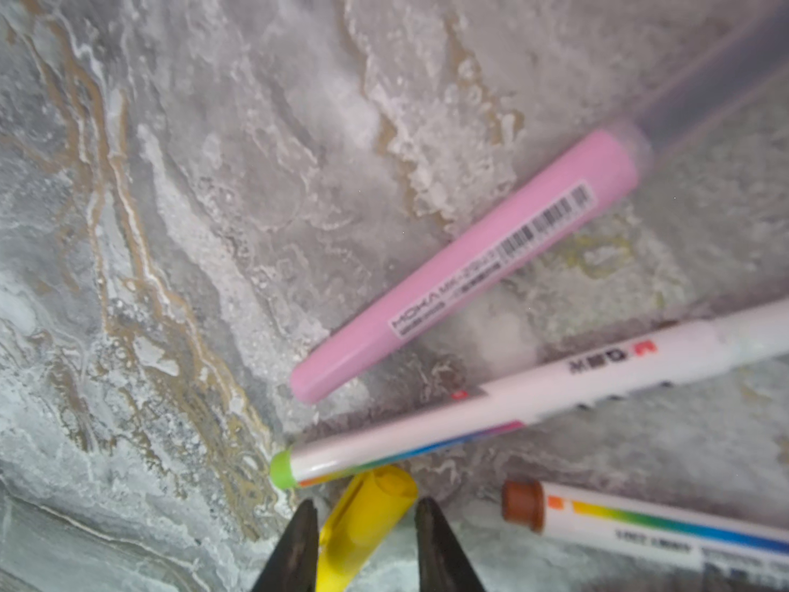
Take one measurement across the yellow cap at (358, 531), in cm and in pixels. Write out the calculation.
Actual size ≈ 1.4 cm
Edge pixels: (333, 511), (377, 546)
Apparent size = √((377 - 333)² + (546 - 511)²) = 56 px
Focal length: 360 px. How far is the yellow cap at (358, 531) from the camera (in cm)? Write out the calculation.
Depth = focal length · actual size / apparent size = 360 · 1.4 / 56 = 9.0 cm
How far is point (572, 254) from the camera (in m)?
0.075
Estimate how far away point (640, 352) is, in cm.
7.0
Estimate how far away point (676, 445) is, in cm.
7.8
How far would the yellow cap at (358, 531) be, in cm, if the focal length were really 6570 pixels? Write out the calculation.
Depth = focal length · actual size / apparent size = 6570 · 1.4 / 56 = 164.2 cm
